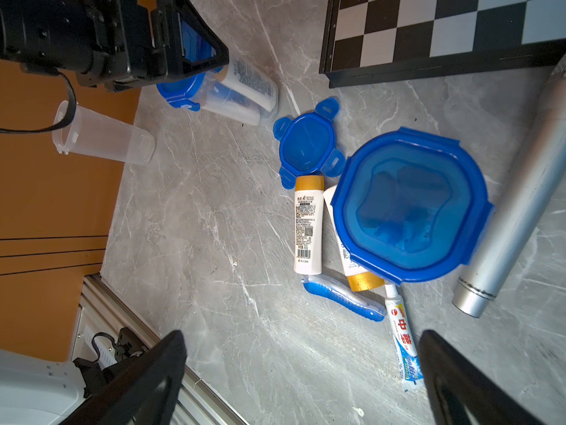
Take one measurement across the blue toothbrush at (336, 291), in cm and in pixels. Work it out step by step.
Actual size ≈ 10.5 cm
Opposite edges: (304, 277), (385, 313)
Apparent size = sqrt((385 - 304)^2 + (313 - 277)^2) = 89 px
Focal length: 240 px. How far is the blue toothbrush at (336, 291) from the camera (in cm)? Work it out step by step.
Distance from the camera = focal length * actual size / apparent size = 240 * 10.5 / 89 = 28.3 cm
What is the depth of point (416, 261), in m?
0.138
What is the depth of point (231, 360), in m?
0.381
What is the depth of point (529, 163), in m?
0.205
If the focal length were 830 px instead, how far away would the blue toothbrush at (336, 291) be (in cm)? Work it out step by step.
Distance from the camera = focal length * actual size / apparent size = 830 * 10.5 / 89 = 97.9 cm
